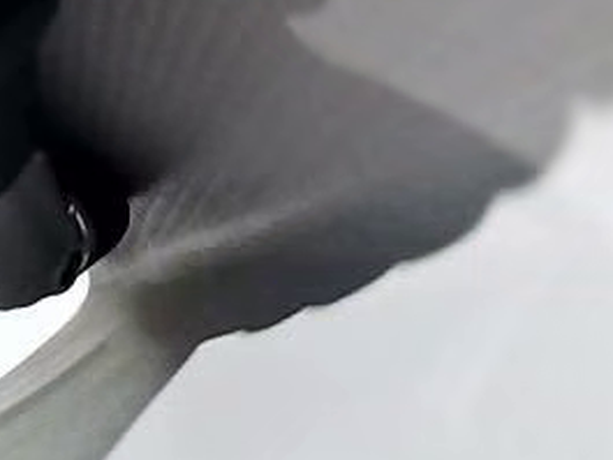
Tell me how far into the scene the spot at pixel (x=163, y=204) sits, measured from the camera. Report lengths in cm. 10.0
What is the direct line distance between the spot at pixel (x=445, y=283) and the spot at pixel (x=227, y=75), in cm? 3.6
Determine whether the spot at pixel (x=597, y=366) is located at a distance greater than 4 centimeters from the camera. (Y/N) Y
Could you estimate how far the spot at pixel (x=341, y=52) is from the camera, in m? 0.076
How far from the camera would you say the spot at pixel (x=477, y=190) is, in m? 0.089
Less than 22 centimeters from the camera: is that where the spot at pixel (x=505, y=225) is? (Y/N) Y
